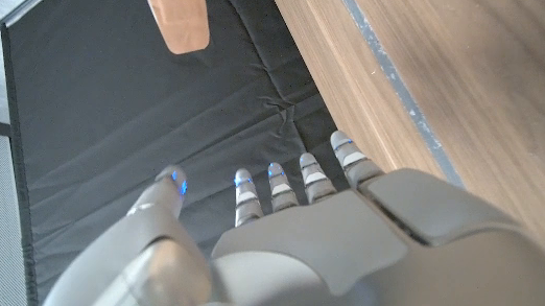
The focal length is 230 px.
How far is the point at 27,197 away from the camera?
0.591m

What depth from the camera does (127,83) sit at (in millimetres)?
624

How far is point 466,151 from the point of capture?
0.191m

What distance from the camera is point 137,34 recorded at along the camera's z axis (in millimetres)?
651

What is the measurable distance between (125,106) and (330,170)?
565 millimetres

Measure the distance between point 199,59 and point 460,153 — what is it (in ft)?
1.929

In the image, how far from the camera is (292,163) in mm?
536

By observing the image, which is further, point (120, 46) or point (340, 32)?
point (120, 46)

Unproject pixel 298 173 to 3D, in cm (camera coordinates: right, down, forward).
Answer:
(5.5, 4.3, 53.0)

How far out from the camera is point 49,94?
652mm

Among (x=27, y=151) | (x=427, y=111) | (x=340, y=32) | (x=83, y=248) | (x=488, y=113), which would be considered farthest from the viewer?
(x=27, y=151)

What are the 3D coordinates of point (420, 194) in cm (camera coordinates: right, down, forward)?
(4.0, 1.1, 6.9)

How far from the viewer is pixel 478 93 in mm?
159

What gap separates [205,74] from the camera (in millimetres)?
602

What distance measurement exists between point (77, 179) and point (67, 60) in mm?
363

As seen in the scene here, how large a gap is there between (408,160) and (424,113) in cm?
7.5
